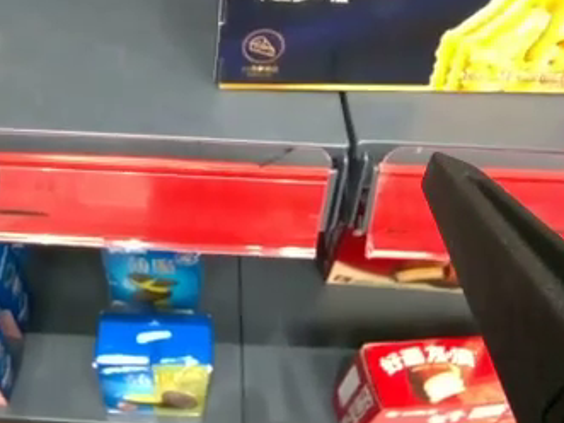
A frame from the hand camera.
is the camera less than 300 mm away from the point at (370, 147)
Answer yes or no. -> Yes
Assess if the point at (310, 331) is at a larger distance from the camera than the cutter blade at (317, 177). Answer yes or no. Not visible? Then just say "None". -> None
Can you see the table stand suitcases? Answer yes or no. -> No
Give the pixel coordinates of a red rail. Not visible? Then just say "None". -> (58, 195)
